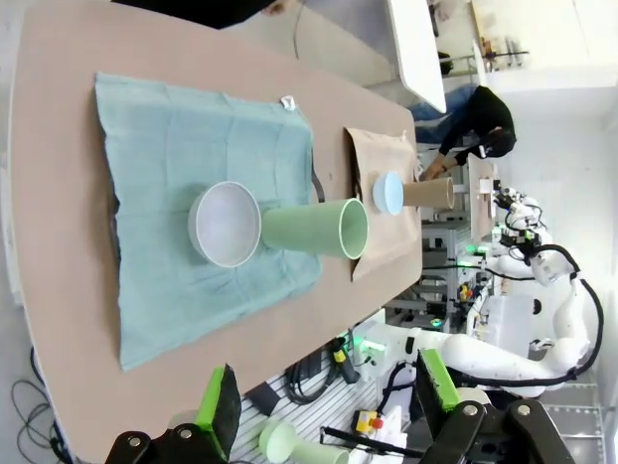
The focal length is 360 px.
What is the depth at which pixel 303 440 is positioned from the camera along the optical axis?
34.45 inches

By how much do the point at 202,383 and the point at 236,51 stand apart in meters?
0.585

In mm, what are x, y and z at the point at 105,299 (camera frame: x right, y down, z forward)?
(-253, 84, 395)

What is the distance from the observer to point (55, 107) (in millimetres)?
320

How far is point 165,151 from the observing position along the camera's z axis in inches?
18.37

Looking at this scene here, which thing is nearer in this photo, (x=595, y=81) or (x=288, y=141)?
(x=288, y=141)

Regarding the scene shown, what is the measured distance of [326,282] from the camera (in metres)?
0.914

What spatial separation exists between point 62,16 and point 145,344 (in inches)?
17.53

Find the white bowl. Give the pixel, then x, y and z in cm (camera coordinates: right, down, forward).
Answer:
(227,225), at (-12.4, -1.1, 53.5)

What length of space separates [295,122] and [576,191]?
492.7cm

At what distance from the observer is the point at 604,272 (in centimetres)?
382.2

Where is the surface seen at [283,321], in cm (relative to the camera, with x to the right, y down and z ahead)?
(-5.4, 19.3, 76.1)

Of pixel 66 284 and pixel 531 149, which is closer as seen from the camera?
pixel 66 284

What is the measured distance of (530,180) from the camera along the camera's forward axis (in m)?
4.279

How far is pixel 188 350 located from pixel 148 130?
33.4 centimetres

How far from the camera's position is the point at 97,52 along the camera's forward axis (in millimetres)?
359

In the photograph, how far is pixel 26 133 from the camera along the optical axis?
291 millimetres

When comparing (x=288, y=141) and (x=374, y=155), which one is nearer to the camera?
(x=288, y=141)
